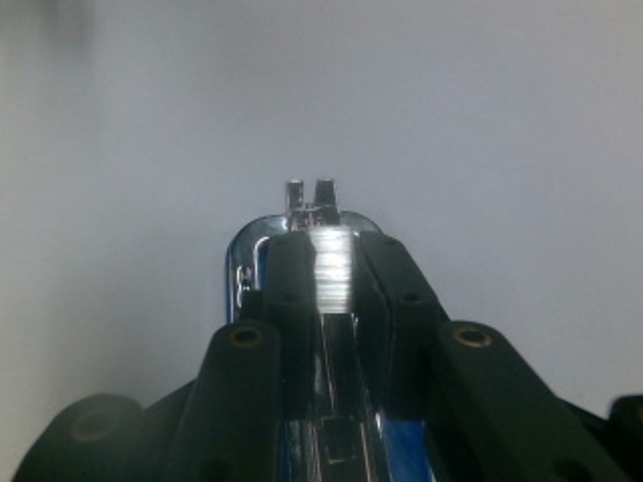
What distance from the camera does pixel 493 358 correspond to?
66mm

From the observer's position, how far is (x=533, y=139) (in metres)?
0.198

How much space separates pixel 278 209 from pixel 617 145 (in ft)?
0.499

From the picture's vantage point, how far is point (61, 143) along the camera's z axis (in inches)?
7.10

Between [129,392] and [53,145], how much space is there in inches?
4.49

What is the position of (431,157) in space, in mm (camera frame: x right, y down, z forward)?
(46, -36, 189)

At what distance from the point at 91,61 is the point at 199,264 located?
0.419 ft

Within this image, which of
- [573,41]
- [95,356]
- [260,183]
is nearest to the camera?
[95,356]

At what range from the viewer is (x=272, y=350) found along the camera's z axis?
0.066m

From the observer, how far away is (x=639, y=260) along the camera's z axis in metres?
0.171

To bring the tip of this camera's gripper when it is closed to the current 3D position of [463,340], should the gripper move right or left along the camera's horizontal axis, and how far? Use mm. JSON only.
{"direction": "right", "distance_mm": 21}

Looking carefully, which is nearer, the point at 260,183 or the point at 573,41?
the point at 260,183

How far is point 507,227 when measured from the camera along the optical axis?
0.174 metres

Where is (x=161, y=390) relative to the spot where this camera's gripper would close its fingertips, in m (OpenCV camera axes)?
(-0.052, 0.041, 0.023)

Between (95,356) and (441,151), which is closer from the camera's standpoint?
(95,356)

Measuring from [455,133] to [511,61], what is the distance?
0.061 meters

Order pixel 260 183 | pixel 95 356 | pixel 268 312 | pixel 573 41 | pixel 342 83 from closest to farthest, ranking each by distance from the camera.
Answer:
1. pixel 268 312
2. pixel 95 356
3. pixel 260 183
4. pixel 342 83
5. pixel 573 41

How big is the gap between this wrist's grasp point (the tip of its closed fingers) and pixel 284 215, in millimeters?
38

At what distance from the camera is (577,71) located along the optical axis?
0.222 metres

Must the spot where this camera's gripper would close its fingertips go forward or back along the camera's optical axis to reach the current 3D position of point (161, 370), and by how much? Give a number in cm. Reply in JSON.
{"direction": "forward", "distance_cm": 2.6}

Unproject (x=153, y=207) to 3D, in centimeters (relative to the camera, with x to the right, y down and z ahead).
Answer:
(-6.6, -1.3, 16.8)

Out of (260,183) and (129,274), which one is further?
(260,183)

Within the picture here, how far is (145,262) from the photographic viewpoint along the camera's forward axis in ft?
0.513

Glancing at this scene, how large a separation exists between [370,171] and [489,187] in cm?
4.9

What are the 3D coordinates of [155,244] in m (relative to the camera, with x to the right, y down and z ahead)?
(-0.062, 0.001, 0.160)

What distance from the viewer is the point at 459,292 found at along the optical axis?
15.9 centimetres

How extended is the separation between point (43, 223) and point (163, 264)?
5.2cm
